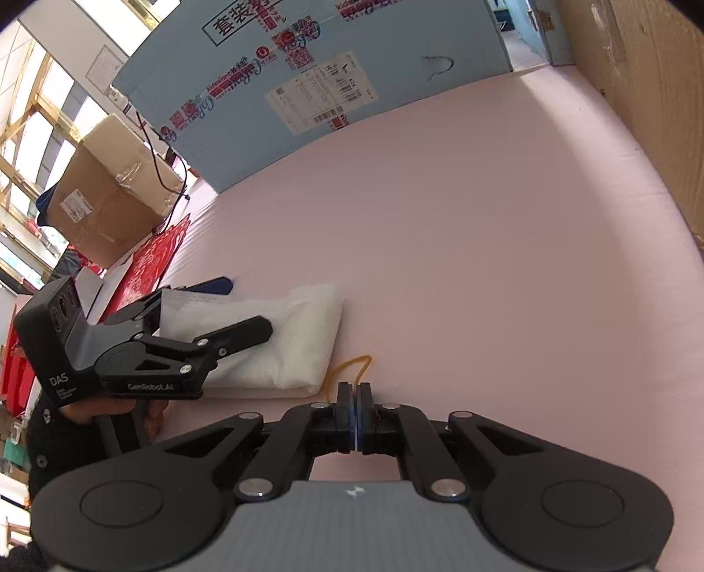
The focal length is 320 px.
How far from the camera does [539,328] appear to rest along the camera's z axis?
14.3 cm

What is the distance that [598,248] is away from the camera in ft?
0.469

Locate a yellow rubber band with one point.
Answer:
[352,364]

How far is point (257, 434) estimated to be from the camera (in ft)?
0.275

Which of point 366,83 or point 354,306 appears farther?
point 366,83

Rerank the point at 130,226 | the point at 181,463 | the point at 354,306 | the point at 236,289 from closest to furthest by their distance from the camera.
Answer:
the point at 181,463 → the point at 354,306 → the point at 236,289 → the point at 130,226

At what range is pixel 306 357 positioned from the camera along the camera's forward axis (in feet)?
0.607

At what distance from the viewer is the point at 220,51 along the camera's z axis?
285 mm

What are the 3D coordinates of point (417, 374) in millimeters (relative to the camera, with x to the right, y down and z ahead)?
(33, 32, 165)

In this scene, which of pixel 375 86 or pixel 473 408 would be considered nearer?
pixel 473 408

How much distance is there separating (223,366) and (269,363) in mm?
40

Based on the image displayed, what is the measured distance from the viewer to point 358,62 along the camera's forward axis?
299 millimetres

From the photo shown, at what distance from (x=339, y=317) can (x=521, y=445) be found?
0.147m

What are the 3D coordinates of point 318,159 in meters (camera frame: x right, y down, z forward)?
(-0.040, -0.180, 0.359)

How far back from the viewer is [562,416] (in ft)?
0.385

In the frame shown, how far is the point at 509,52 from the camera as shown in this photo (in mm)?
308

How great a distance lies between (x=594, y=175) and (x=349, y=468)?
238 millimetres

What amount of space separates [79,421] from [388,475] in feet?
0.772

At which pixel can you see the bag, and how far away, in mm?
(299, 343), 191 mm
